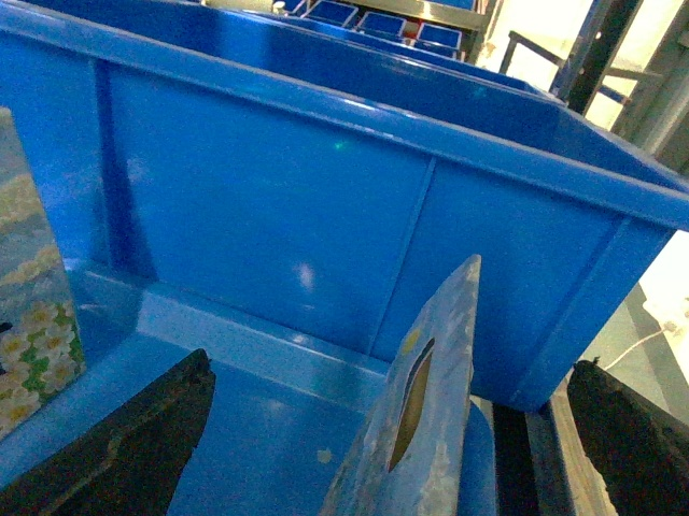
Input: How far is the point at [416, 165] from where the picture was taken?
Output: In camera coordinates, the point at [416, 165] has a depth of 0.221 m.
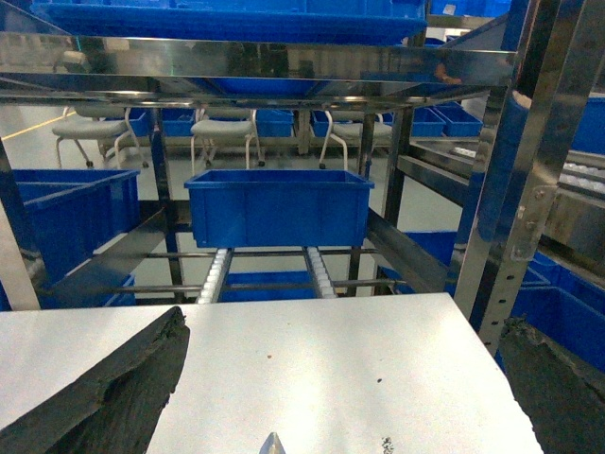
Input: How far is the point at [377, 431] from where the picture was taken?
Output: In camera coordinates, the point at [377, 431] has a depth of 0.378 m.
